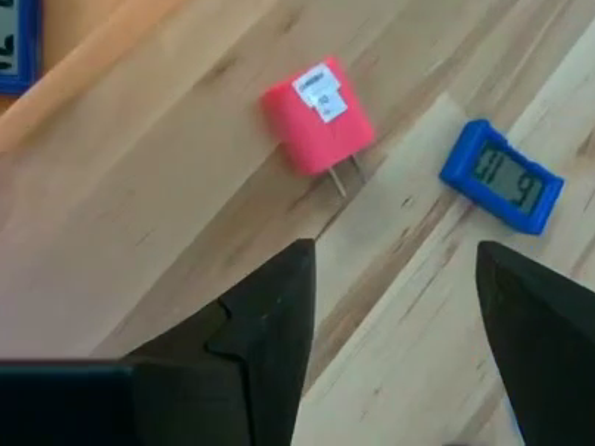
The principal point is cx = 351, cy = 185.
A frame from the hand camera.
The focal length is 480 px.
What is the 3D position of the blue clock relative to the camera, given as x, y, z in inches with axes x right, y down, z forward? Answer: 3.1, -0.1, 9.7
